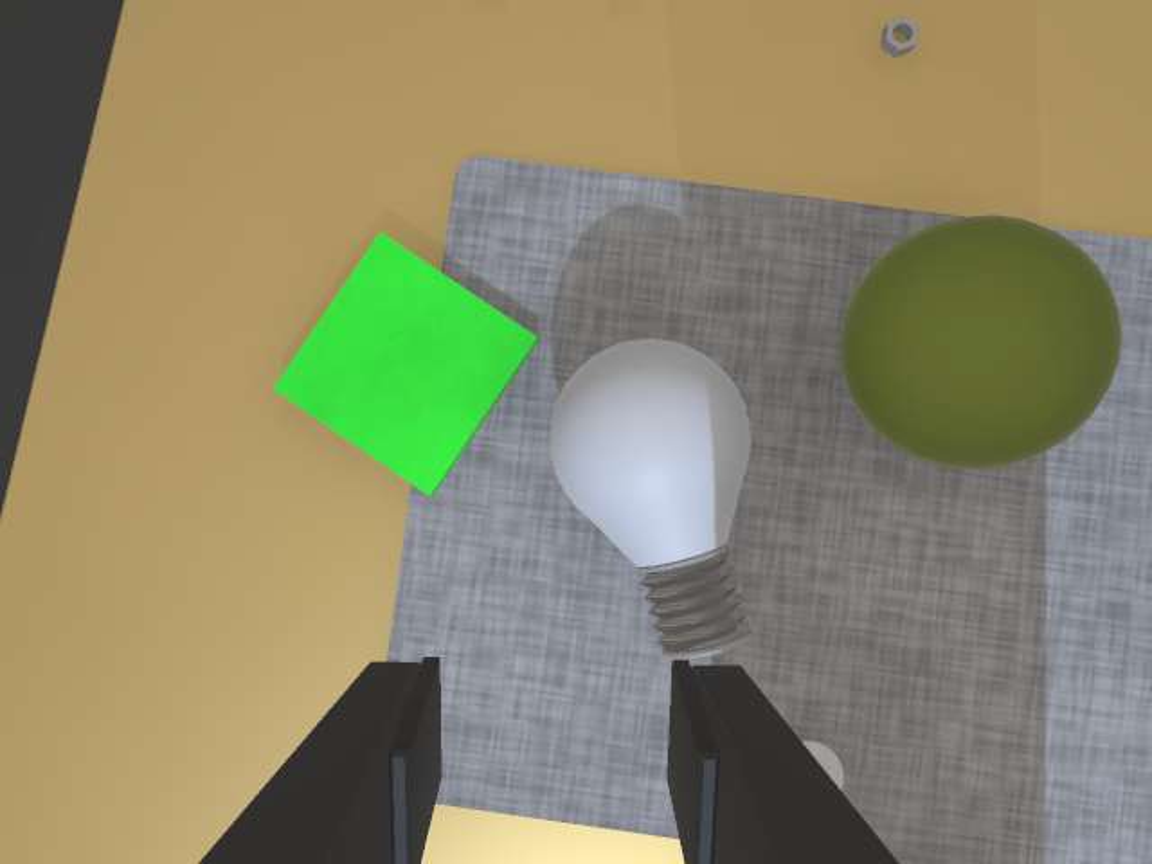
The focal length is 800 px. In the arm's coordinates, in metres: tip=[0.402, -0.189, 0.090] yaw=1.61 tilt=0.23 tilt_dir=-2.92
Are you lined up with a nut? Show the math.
Nut: pixel (902, 27)
Where the gripper would land: (577, 564)
Gap right in the image: about 0.100 m
Gap up in the image: about 0.169 m
Image right, in the arm's axes = (cos(yaw), sin(yaw)) = (cos(1.61), sin(1.61)) = (-0.039, 0.999)
Image up, in the arm's axes = (-sin(yaw), cos(yaw)) = (-0.999, -0.039)
Move = gap right * image right + gap up * image up = 0.100 * (-0.039, 0.999) + 0.169 * (-0.999, -0.039) = (-0.173, 0.093) m
Goal = tip + move = (0.402, -0.189) + (-0.173, 0.093) = (0.229, -0.096) m
Length of the move = sqrt((-0.173)^2 + 0.093^2) = 0.196 m
Lined up (within 0.02 m)? 0.196 >= 0.02, so no
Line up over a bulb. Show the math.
Bulb: pixel (661, 479)
Where the gripper would land: (577, 564)
Gap right in the image: about 0.021 m
Gap up in the image: about 0.027 m
Image right, in the arm's axes = (cos(yaw), sin(yaw)) = (cos(1.61), sin(1.61)) = (-0.039, 0.999)
Image up, in the arm's axes = (-sin(yaw), cos(yaw)) = (-0.999, -0.039)
Move = gap right * image right + gap up * image up = 0.021 * (-0.039, 0.999) + 0.027 * (-0.999, -0.039) = (-0.028, 0.020) m
Goal = tip + move = (0.402, -0.189) + (-0.028, 0.020) = (0.374, -0.169) m
Length of the move = sqrt((-0.028)^2 + 0.020^2) = 0.034 m
Lined up already (within 0.02 m)? 0.034 >= 0.02, so no
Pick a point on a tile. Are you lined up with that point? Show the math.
Tile: pixel (405, 364)
Where the gripper would land: (577, 564)
Gap right in the image: about -0.053 m
Gap up in the image: about 0.060 m
Image right, in the arm's axes = (cos(yaw), sin(yaw)) = (cos(1.61), sin(1.61)) = (-0.039, 0.999)
Image up, in the arm's axes = (-sin(yaw), cos(yaw)) = (-0.999, -0.039)
Move = gap right * image right + gap up * image up = -0.053 * (-0.039, 0.999) + 0.060 * (-0.999, -0.039) = (-0.058, -0.055) m
Goal = tip + move = (0.402, -0.189) + (-0.058, -0.055) = (0.344, -0.244) m
Length of the move = sqrt((-0.058)^2 + (-0.055)^2) = 0.080 m
Lined up (within 0.02 m)? 0.080 >= 0.02, so no
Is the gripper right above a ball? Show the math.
Ball: pixel (980, 342)
Where the gripper would land: (577, 564)
Gap right in the image: about 0.092 m
Gap up in the image: about 0.060 m
Image right, in the arm's axes = (cos(yaw), sin(yaw)) = (cos(1.61), sin(1.61)) = (-0.039, 0.999)
Image up, in the arm's axes = (-sin(yaw), cos(yaw)) = (-0.999, -0.039)
Move = gap right * image right + gap up * image up = 0.092 * (-0.039, 0.999) + 0.060 * (-0.999, -0.039) = (-0.064, 0.090) m
Goal = tip + move = (0.402, -0.189) + (-0.064, 0.090) = (0.338, -0.099) m
Length of the move = sqrt((-0.064)^2 + 0.090^2) = 0.110 m
Lined up (within 0.02 m)? 0.110 >= 0.02, so no
